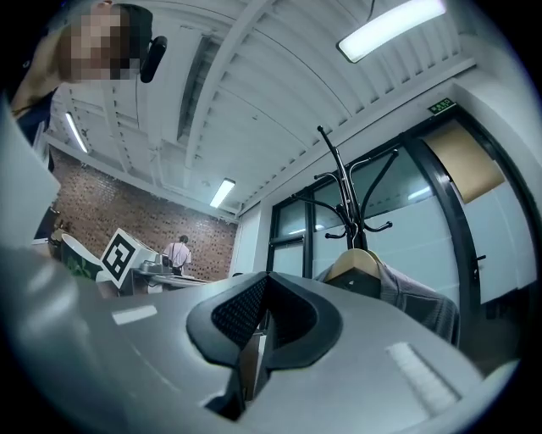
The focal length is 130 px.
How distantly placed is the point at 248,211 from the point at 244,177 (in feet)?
3.540

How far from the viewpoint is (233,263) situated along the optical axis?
3.085 m

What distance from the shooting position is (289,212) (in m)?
2.522

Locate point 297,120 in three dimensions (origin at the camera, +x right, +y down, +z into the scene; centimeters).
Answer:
(35.6, -117.8, 143.1)

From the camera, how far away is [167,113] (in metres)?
1.035

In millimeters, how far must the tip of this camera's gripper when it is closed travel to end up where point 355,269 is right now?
254

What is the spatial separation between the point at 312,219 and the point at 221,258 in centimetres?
254.9

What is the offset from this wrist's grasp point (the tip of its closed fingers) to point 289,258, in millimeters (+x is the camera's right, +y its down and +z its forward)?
(319, 708, 1904)

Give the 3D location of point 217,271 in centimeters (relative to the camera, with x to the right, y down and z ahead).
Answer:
(-136.7, 154.9, 298.4)

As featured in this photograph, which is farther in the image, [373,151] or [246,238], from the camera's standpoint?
[246,238]

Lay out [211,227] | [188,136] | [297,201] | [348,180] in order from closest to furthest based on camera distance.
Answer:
[348,180]
[188,136]
[297,201]
[211,227]

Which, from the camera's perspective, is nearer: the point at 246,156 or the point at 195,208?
the point at 246,156

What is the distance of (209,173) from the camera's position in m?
2.479

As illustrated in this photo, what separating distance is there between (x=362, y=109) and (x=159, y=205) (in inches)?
170.50

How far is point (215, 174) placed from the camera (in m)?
2.503

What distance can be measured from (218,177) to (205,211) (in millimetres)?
1156

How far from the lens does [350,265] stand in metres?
0.255

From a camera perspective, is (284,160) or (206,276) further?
(206,276)

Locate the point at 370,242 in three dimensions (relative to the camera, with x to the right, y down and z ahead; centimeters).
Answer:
(105.4, 32.7, 112.1)

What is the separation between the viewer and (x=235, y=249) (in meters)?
3.215

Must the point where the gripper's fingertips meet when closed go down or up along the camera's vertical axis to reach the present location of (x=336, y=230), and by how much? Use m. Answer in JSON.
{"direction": "down", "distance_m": 0.185}

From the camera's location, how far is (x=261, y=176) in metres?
2.491

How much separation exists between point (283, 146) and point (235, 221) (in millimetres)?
2549

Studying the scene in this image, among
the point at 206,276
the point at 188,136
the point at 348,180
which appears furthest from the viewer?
the point at 206,276

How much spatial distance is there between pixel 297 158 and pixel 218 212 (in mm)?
2552

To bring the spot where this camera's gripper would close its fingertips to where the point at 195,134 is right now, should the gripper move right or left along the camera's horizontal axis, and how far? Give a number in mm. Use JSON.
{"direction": "left", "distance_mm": 1041}

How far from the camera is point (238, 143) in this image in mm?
1835
